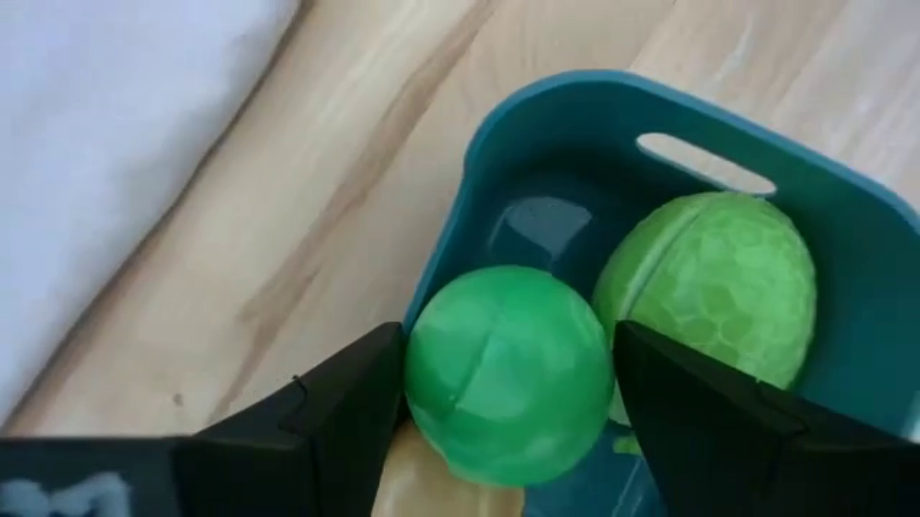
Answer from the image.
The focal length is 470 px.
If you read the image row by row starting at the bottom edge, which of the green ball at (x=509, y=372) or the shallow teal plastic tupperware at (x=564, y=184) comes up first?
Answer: the green ball
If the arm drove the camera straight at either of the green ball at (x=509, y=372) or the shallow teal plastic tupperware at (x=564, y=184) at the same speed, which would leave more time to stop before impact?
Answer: the shallow teal plastic tupperware
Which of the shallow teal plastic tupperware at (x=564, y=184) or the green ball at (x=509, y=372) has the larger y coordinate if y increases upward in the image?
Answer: the shallow teal plastic tupperware
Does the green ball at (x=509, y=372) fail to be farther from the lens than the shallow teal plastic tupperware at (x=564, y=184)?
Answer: yes
